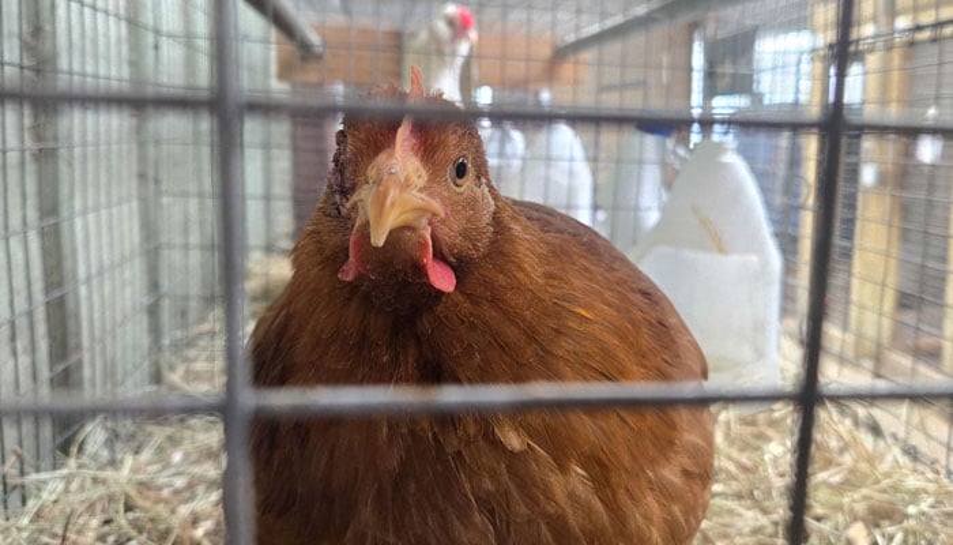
Seen from the camera, the white plastic waterer at 720,265 lies at a depth of 1.2 m.
